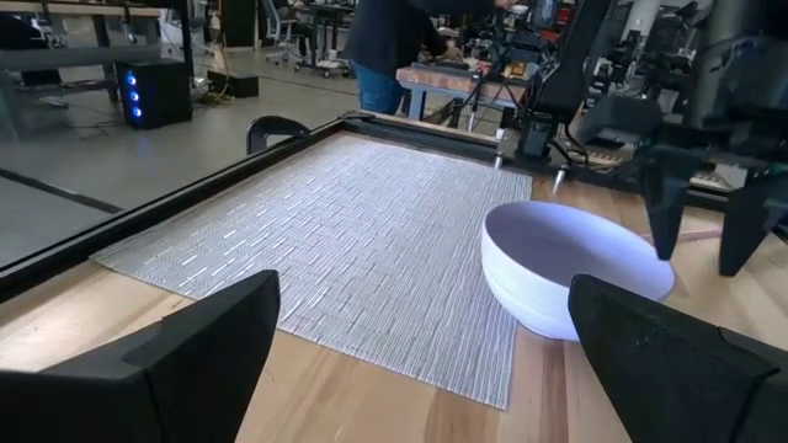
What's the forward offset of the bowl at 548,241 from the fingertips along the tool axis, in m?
0.246 m
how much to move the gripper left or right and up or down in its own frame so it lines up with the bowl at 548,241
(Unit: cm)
right 13.0 cm, down 8.5 cm
